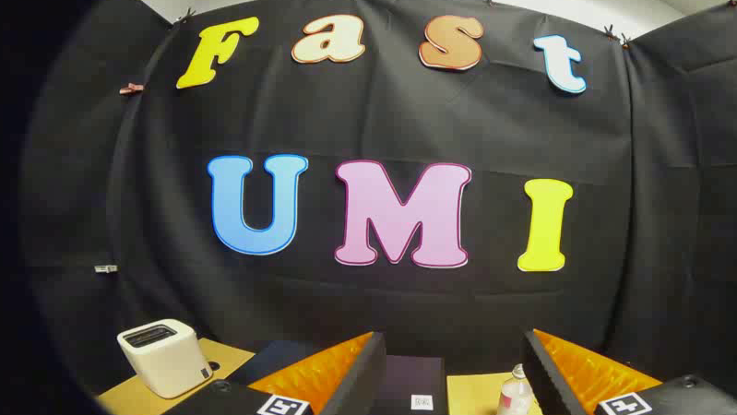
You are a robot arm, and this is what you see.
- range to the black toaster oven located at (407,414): 30.5 cm
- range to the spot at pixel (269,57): 91.0 cm
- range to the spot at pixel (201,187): 90.6 cm
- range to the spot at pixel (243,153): 89.3 cm
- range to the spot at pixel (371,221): 82.4 cm
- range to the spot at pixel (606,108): 78.3 cm
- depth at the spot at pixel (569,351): 9.3 cm
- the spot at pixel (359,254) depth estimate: 82.4 cm
